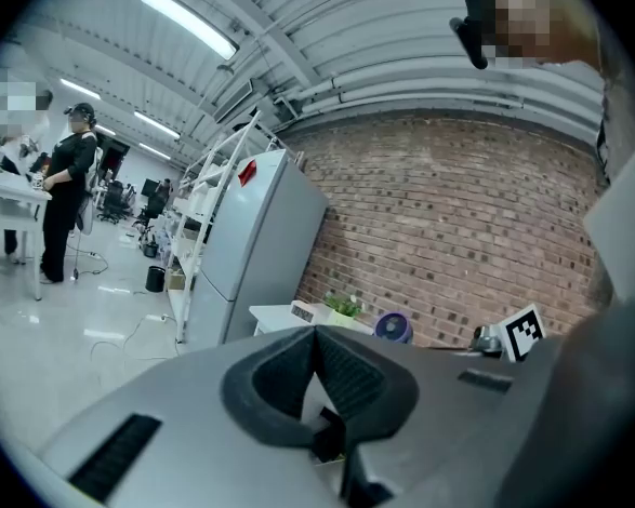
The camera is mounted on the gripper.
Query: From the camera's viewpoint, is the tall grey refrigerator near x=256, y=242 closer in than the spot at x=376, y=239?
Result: yep
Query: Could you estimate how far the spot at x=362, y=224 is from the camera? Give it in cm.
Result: roughly 109.0 cm
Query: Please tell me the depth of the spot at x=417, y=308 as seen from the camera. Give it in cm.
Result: roughly 81.8 cm
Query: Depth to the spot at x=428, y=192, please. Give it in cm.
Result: roughly 88.6 cm
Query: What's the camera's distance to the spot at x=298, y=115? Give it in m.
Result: roughly 1.523 m
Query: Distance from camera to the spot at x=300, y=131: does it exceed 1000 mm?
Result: yep
